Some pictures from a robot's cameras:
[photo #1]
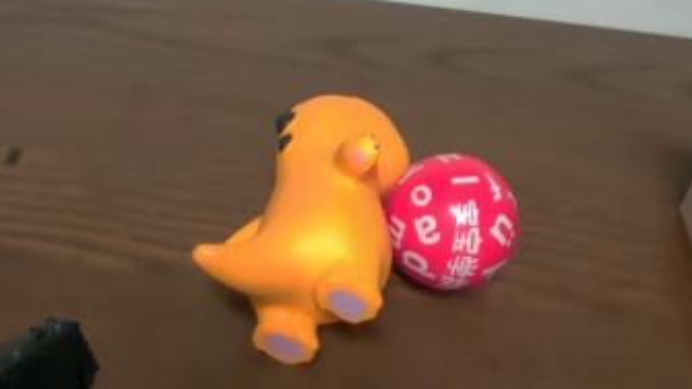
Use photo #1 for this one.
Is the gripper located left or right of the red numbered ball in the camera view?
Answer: left
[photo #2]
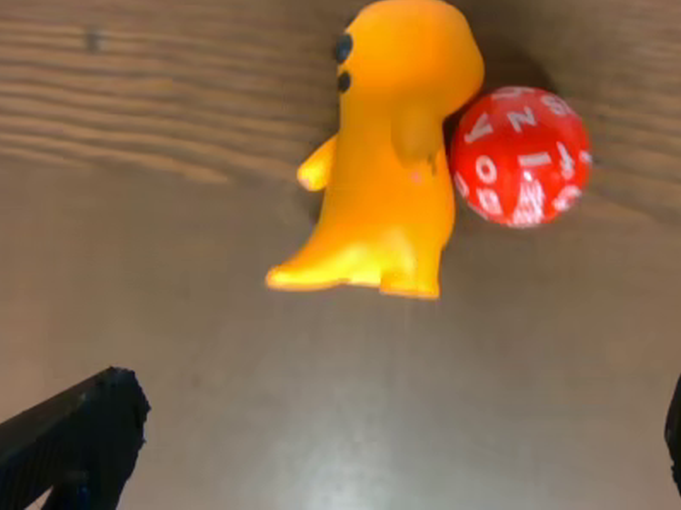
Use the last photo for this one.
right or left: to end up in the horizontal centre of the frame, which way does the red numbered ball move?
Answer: left
